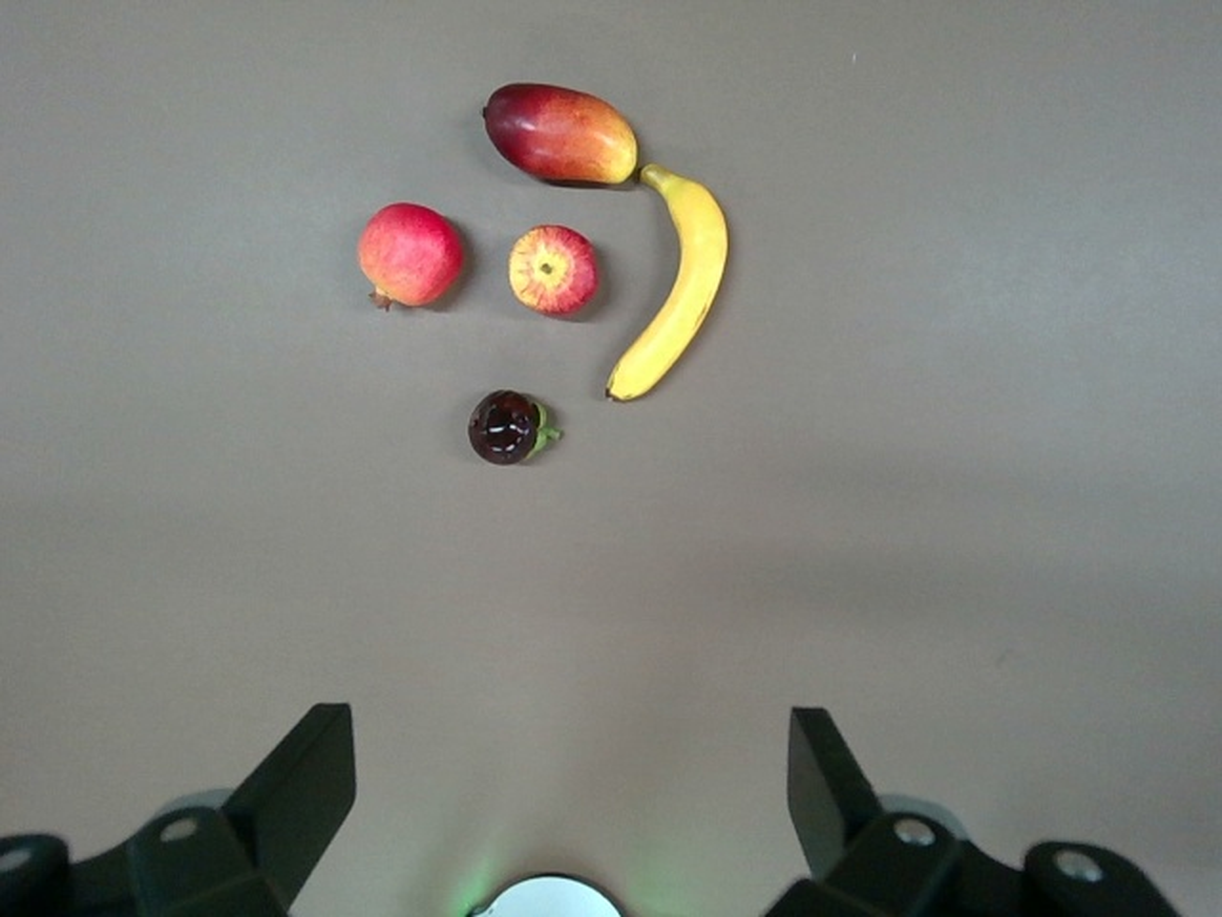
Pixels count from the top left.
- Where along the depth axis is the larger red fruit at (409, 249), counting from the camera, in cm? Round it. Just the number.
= 56
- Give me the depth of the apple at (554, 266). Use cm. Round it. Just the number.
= 56
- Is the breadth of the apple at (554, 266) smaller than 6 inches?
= Yep
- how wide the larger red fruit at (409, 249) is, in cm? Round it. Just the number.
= 8
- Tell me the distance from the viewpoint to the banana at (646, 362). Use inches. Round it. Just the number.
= 24
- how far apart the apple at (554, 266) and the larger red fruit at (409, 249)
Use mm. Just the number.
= 112
